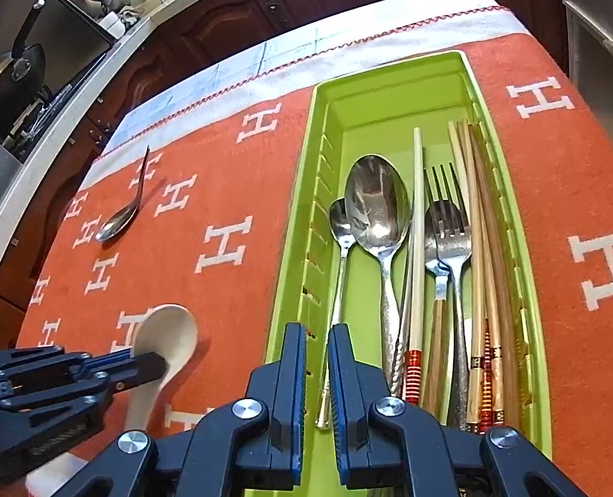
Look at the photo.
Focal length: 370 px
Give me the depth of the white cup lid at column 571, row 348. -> I don't see any white cup lid in this image.
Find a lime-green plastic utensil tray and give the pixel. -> column 327, row 116
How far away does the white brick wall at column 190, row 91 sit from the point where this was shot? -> I don't see any white brick wall in this image.
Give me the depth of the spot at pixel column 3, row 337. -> ~42.3 cm
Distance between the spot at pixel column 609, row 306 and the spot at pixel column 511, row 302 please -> ~5.8 cm
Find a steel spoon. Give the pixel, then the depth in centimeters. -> column 119, row 219, 38.4 cm
